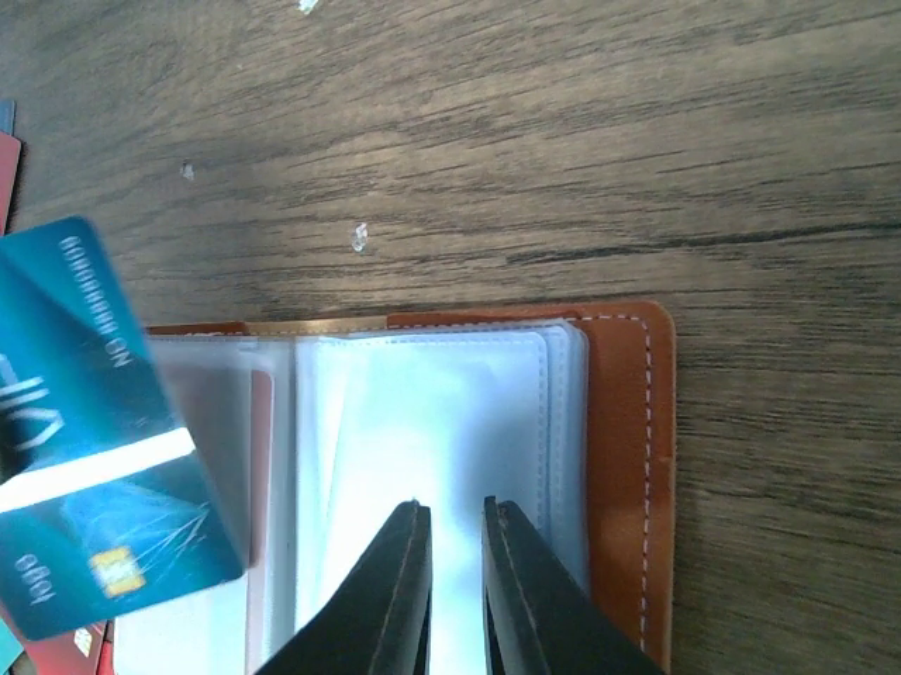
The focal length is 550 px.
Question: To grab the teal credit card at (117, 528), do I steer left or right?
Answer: Left, no doubt.

